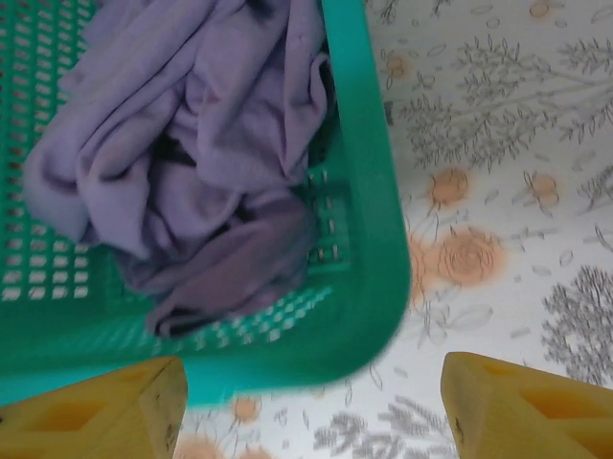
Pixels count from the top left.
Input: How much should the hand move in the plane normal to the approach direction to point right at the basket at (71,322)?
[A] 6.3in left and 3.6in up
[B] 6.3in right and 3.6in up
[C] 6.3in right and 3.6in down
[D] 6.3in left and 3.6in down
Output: D
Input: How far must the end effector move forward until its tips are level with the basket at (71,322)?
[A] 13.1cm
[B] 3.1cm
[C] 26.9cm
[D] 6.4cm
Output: A
